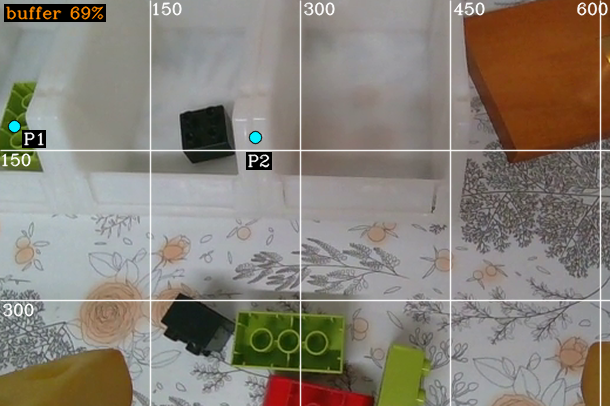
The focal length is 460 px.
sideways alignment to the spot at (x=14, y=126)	Left by 24.6 centimetres
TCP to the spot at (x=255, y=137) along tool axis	17.8 centimetres
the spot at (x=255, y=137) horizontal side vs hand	Left
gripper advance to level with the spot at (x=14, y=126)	25.4 centimetres
